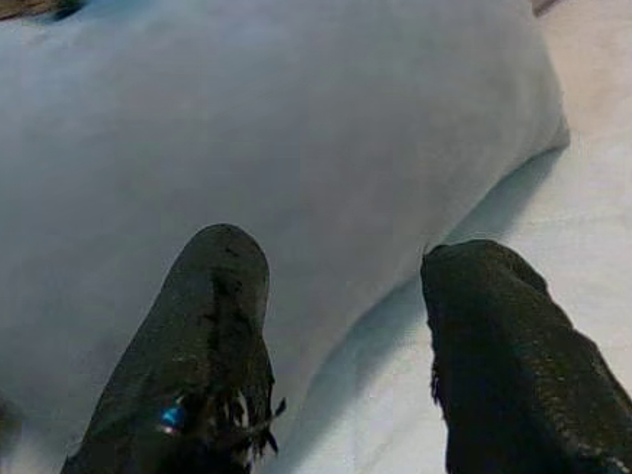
### For this image, determine the depth of the surface at (16, 251). Measure in m. Round it.
0.22 meters.

### How far is it from the surface at (331, 79) over to the surface at (61, 163)? Measure in m. Round it.
0.13 meters.

### What depth would a depth sensor at the camera report for the surface at (400, 258)? Measure in m. Round it.
0.32 meters.

### How far do you reckon the surface at (165, 225) is from the surface at (439, 366)? Measure in m. Round it.
0.18 meters.

### How far does the camera sit from the surface at (192, 352)? Measure in m. Round it.
0.06 meters.

### Can you tell how far the surface at (331, 79) is from the camera? Measure in m. Round it.
0.28 meters.

### how much further is the surface at (61, 163) than the surface at (439, 366) from the cam
Measure in m. Round it.
0.14 meters.

### What depth does the camera see the surface at (165, 225) at? Measure in m. Round it.
0.24 meters.

